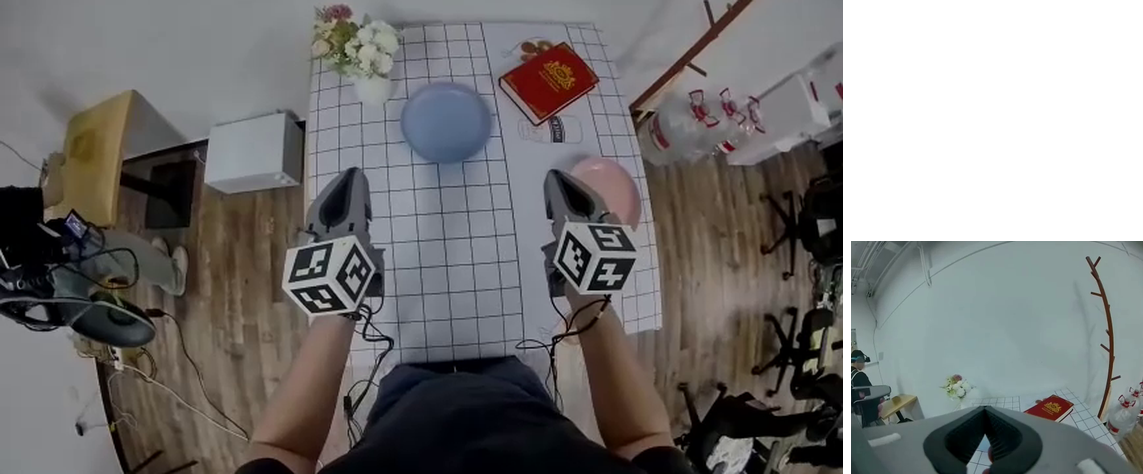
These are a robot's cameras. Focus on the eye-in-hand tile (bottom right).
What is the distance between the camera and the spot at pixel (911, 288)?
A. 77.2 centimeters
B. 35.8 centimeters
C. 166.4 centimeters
A
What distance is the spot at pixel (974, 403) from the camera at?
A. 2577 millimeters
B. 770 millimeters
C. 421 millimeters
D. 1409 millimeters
B
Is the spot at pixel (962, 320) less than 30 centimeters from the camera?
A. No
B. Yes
A
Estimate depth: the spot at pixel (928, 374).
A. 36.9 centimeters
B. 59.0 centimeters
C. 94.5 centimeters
C
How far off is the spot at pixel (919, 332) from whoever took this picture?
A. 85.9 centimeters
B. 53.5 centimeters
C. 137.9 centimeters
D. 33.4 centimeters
A
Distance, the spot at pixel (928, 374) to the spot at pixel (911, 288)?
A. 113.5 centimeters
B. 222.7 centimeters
A
